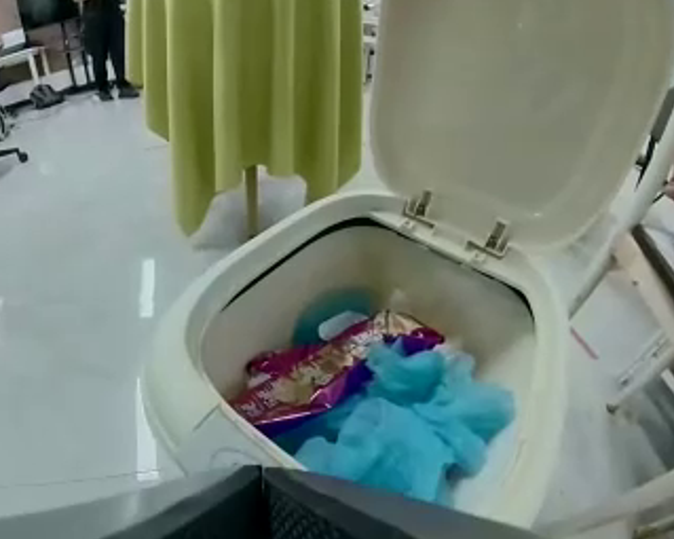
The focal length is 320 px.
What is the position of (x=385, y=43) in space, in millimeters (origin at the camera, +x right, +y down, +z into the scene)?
(42, -168, 222)

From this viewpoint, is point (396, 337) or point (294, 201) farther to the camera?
point (294, 201)

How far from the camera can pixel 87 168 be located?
49.90 inches

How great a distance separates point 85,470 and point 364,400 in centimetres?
51.8

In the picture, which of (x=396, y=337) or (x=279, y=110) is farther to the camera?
(x=279, y=110)

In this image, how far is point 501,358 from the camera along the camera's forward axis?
0.277 meters

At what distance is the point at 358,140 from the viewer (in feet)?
2.965

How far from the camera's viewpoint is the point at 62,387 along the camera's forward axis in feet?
1.531

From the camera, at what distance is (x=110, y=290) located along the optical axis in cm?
69.0

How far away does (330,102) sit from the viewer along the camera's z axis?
0.756 m

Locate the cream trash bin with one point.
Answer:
(180, 316)

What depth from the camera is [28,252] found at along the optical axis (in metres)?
0.753

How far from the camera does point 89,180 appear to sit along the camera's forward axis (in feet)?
3.803

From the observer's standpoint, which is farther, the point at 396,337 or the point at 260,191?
the point at 260,191

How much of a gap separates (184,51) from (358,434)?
0.802m

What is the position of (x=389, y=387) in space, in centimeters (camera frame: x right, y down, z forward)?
(4.5, 9.4, 25.0)

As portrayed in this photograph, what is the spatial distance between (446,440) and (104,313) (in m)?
0.764

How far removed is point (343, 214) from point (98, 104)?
144.76 inches

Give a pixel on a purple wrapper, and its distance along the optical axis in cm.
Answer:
[301,381], 25.7 cm
